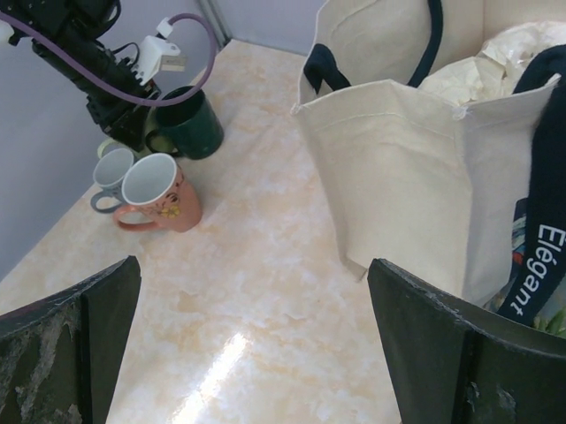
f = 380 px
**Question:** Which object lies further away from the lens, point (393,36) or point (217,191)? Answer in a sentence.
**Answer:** I think point (217,191).

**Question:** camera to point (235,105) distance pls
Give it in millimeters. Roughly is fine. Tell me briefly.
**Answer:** Roughly 676 mm from the viewpoint.

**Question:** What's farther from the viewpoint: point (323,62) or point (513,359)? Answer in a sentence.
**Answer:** Point (323,62), it's more distant.

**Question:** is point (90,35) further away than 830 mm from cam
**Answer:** nope

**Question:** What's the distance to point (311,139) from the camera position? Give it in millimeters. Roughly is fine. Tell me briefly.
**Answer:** About 299 mm from the camera.

